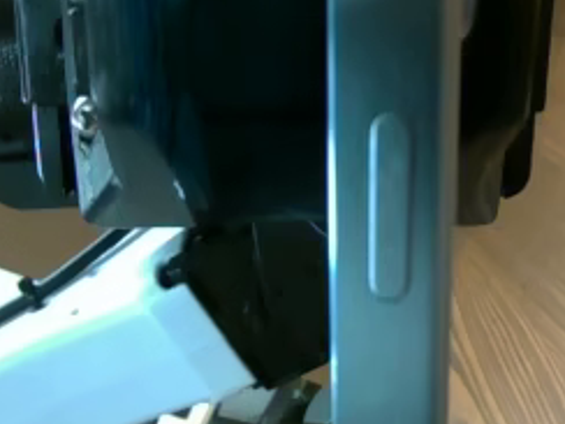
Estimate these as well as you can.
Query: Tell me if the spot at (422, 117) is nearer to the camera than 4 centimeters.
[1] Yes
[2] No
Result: 2
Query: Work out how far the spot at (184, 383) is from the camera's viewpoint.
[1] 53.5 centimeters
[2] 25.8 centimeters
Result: 2
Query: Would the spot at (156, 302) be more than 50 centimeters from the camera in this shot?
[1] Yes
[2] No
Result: 2
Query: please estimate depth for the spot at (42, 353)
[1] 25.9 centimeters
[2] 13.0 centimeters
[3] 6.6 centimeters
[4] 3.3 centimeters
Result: 1
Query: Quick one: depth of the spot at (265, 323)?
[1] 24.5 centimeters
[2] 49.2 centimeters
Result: 1
